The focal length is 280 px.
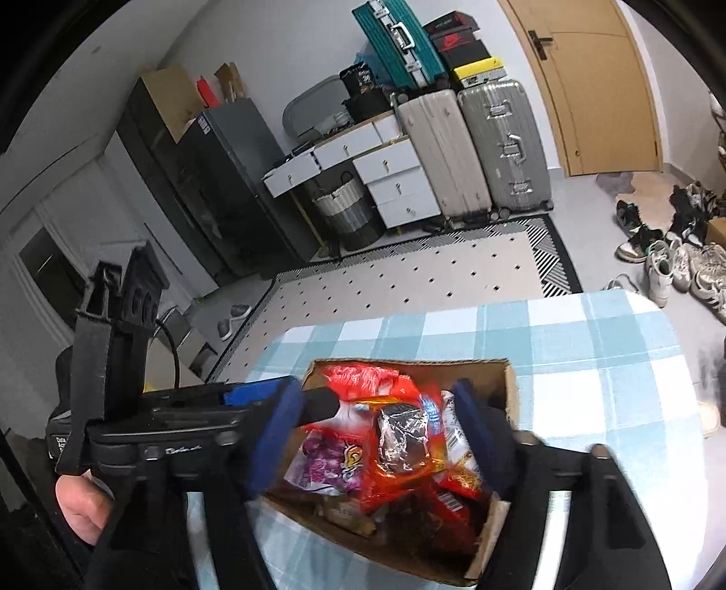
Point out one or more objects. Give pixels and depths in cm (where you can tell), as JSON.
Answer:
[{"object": "red cookie pack", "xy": [399, 440]}, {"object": "box", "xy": [511, 381], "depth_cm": 19.6}]

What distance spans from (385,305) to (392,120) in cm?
107.5

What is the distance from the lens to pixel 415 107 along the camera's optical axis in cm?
117.6

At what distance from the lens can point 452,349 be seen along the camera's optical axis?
1.324 feet

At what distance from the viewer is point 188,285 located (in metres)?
3.324

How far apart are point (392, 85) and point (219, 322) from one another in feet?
7.899

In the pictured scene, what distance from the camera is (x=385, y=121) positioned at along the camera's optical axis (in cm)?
134.0

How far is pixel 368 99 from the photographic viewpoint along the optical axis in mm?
1280

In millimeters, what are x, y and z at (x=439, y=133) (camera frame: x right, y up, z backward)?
(343, 975, -1247)

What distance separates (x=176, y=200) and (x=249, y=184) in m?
1.367

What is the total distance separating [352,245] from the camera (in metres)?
2.070

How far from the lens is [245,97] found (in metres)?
1.830

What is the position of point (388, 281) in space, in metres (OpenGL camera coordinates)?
(0.071, 0.180, -1.555)

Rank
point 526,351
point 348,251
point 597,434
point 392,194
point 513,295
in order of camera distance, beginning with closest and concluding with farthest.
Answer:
1. point 597,434
2. point 526,351
3. point 513,295
4. point 392,194
5. point 348,251

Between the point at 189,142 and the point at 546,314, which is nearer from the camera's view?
the point at 546,314

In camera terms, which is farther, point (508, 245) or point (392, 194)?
point (392, 194)

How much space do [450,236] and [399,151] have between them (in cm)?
59.4

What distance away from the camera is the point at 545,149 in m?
1.525
